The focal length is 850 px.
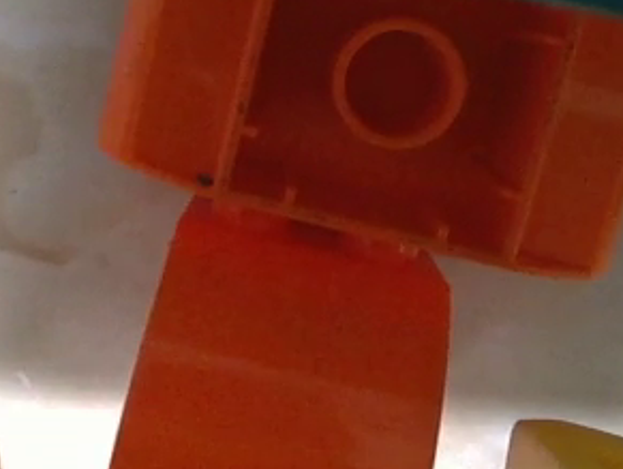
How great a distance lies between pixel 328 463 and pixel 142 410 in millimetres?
19

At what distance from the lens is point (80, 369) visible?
4.51 inches

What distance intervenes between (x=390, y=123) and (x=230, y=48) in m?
0.02

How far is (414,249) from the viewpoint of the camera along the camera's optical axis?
0.10 meters

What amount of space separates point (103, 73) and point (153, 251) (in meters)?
0.02

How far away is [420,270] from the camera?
0.10 metres

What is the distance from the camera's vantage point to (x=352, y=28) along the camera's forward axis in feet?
0.28

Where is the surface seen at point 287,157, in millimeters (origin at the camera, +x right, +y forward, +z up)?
(-3, 87, 8)

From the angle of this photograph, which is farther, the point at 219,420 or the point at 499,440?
the point at 499,440

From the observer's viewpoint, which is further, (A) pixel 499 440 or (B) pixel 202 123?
(A) pixel 499 440

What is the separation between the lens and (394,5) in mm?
84

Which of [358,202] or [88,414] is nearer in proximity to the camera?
[358,202]

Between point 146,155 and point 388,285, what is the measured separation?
0.098 feet

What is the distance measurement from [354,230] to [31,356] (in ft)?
0.17

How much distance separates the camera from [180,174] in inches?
3.44

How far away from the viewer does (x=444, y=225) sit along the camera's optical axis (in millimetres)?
89

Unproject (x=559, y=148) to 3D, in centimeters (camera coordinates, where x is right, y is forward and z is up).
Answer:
(2.5, 8.8, 0.9)

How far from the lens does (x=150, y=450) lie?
85 millimetres

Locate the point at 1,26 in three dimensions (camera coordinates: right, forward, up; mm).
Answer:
(-40, 103, 26)

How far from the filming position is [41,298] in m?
0.11

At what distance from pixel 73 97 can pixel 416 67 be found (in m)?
0.05
